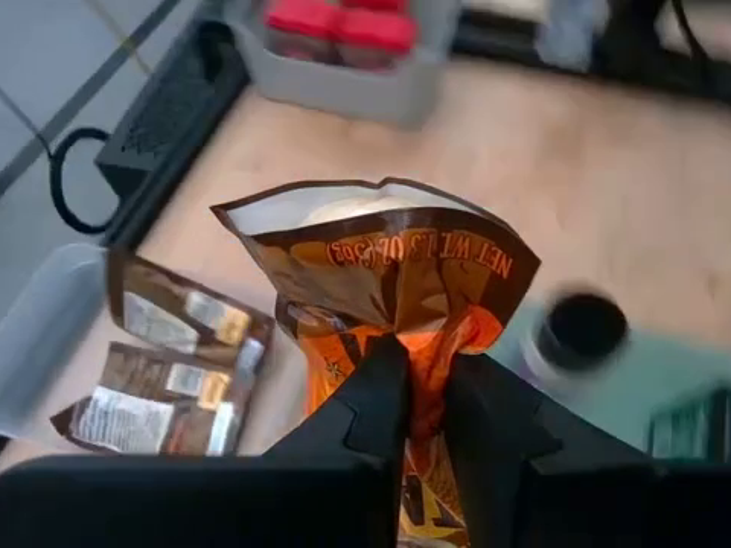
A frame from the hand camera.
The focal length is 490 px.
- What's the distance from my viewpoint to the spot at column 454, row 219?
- Roughly 9.1 centimeters.
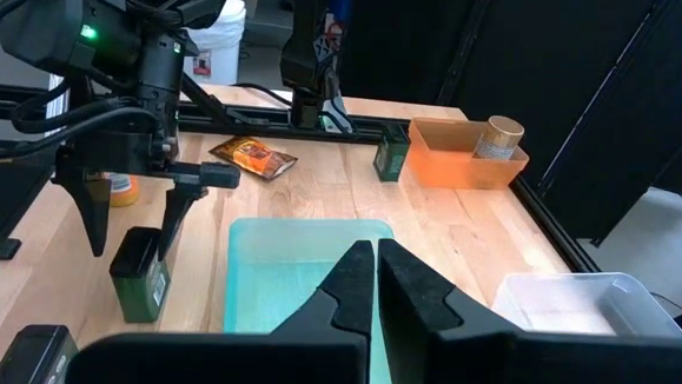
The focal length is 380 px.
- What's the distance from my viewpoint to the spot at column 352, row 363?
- Roughly 3.6 centimeters.
